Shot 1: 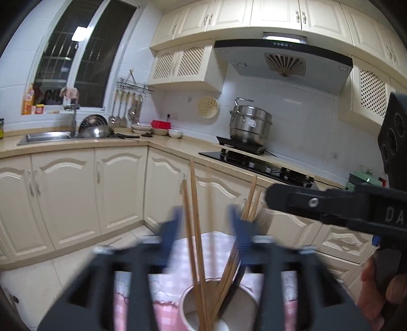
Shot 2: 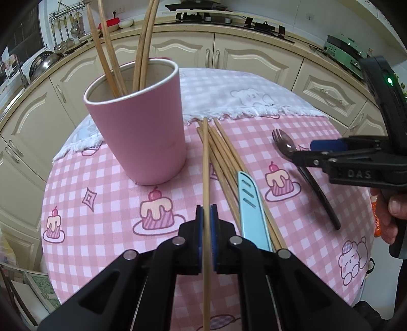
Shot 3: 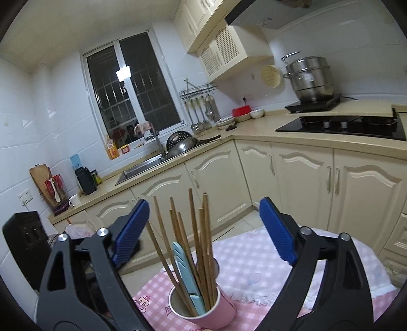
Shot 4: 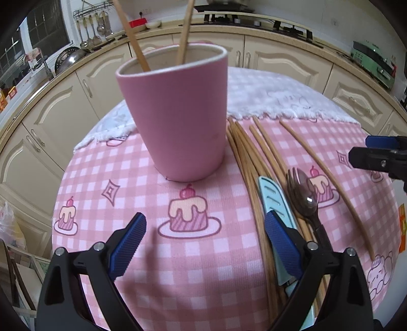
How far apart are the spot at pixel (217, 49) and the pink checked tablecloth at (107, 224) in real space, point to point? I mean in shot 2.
Around 77.2 cm, point to point.

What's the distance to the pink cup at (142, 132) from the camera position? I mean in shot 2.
It's about 10.5 cm away.

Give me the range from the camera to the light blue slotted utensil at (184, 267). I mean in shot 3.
19.0 cm, roughly.

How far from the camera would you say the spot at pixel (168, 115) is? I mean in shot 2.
11.0 cm from the camera.

